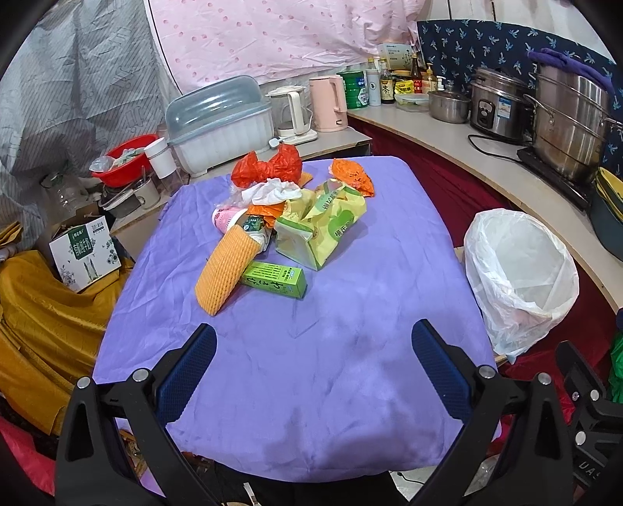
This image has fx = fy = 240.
1. Locate an orange foam sleeve with one point.
column 224, row 268
2. Let me know the depth of the red plastic bag located at column 269, row 165.
Around 49.7 cm.
3. The surface at column 289, row 64 and the surface at column 296, row 189: which of them is farther from the lens?
The surface at column 289, row 64.
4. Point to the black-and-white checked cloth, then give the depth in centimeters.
I can't spot any black-and-white checked cloth.
5. Give the pixel coordinates of the yellow-green tissue pack.
column 323, row 229
6. nearer the camera? the surface at column 430, row 245 or the green box located at column 275, row 278
The green box located at column 275, row 278.
